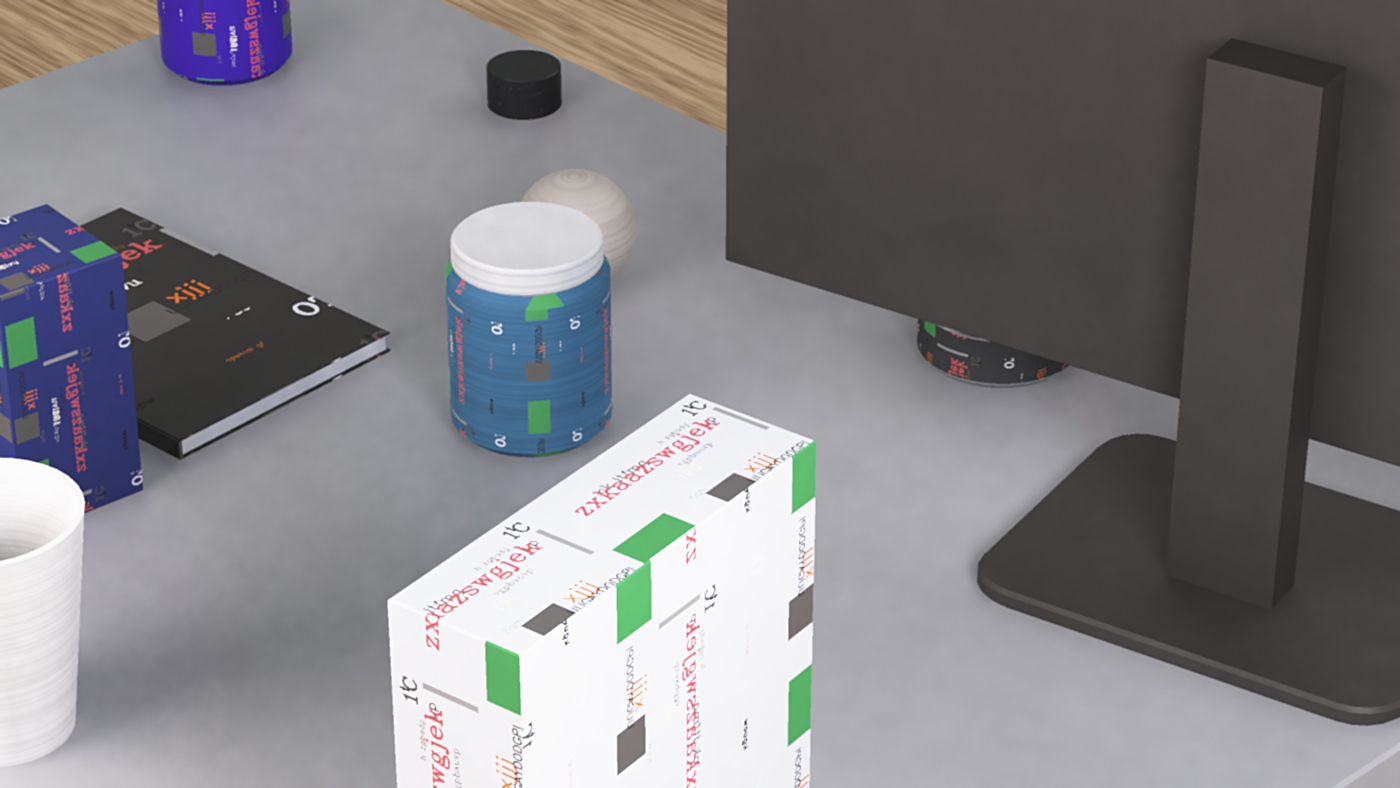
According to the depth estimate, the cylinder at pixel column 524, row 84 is 2.14 metres from the camera.
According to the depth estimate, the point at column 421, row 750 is 1.32 metres from the camera.
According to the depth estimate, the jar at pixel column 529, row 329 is 1.77 metres from the camera.
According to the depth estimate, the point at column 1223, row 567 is 1.69 metres from the camera.
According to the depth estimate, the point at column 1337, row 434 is 1.65 metres from the camera.
